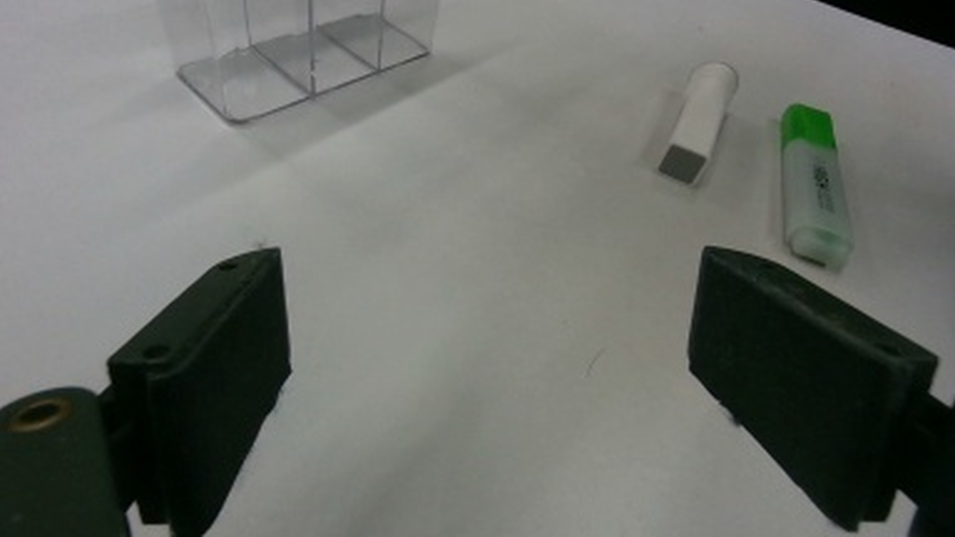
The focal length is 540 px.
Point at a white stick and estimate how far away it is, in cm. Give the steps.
Location: (702, 123)
Edge pixels: (679, 114), (719, 129)
Apparent span = √((719 − 679)² + (129 − 114)²) = 43 px
Real span ≈ 2.0 cm
Depth = focal length × real span / apparent span = 540 × 2.0 / 43 = 25.1 cm
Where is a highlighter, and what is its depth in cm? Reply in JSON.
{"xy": [819, 182], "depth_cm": 25.4}
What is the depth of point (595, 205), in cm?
24.2
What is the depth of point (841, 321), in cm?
7.1
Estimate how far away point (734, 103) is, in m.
0.326
